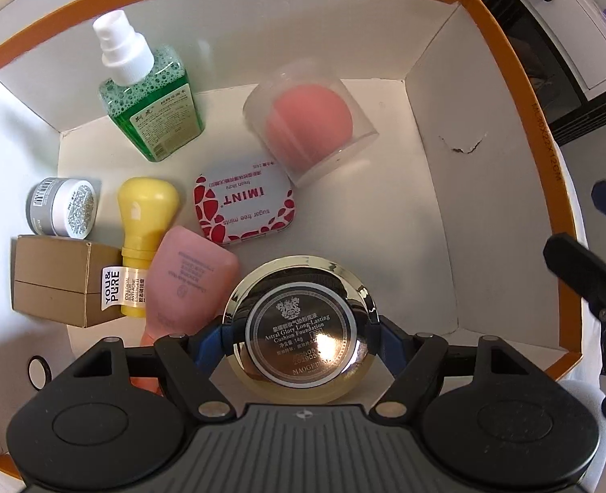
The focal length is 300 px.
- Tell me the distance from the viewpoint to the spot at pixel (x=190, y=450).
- 4.6 cm
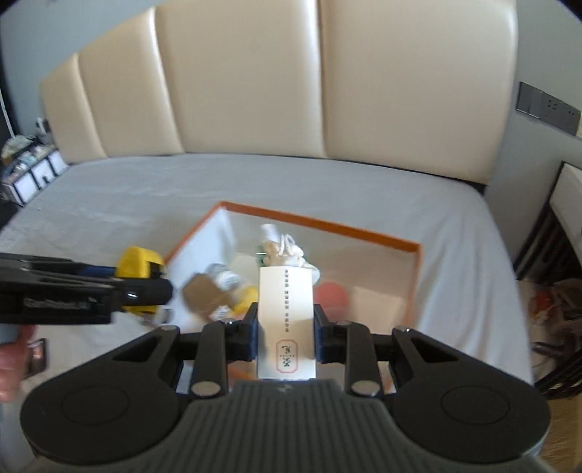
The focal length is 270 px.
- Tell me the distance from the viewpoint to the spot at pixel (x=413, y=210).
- 51.9 cm
